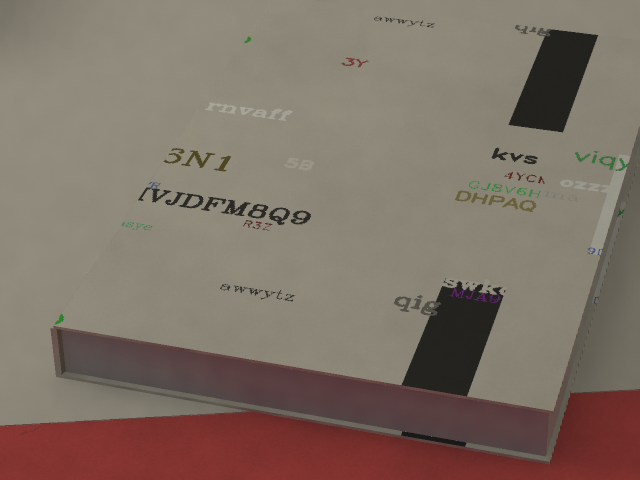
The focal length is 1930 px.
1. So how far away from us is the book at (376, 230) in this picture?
613 millimeters from the camera.
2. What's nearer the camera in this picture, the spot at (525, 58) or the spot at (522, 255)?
The spot at (522, 255).
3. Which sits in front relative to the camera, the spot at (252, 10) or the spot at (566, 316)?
The spot at (566, 316) is closer.
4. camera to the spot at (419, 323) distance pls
572 millimeters from the camera.
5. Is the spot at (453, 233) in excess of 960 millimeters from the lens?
No
